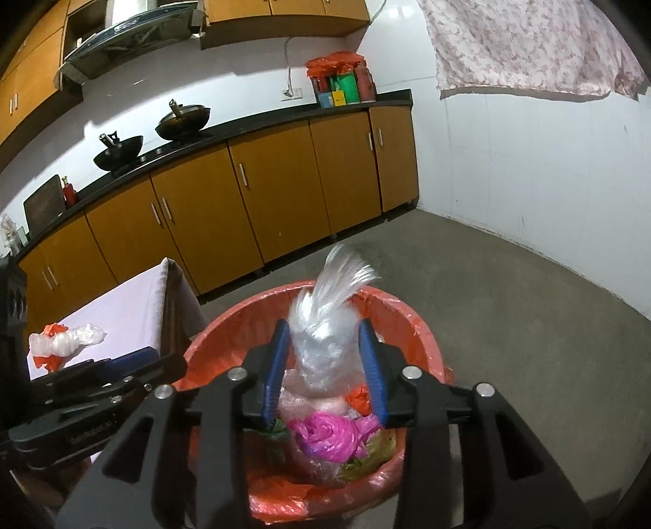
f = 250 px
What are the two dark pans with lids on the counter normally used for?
They are normally used for cooking food.
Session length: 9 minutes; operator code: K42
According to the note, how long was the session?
The session was 9 minutes long.
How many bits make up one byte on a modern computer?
One byte is made up of eight bits.
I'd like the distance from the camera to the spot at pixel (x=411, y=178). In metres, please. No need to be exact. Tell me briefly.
1.53 m or so.
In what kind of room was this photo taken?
It was taken in a kitchen.
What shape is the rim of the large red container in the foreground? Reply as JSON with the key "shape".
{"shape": "round"}
